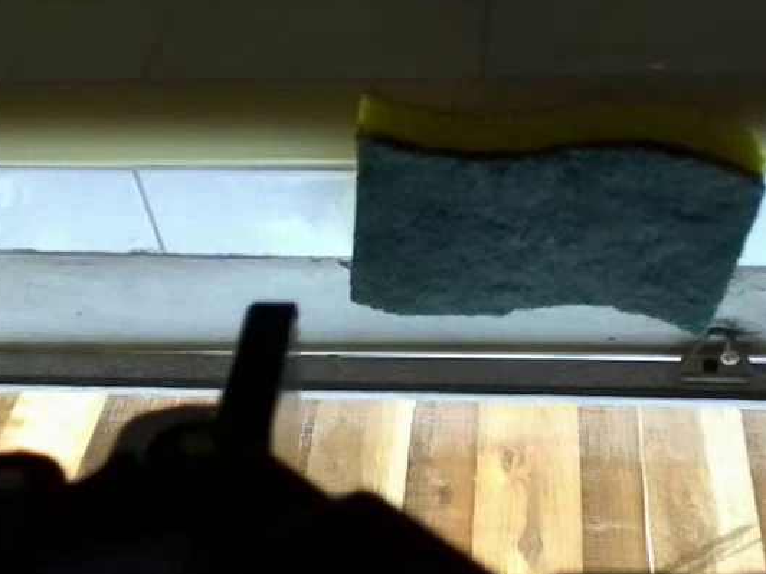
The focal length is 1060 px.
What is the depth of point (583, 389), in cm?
44.2
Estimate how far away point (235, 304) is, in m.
0.450
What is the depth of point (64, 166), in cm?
34.3
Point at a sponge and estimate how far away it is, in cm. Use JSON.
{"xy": [572, 207], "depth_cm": 31.5}
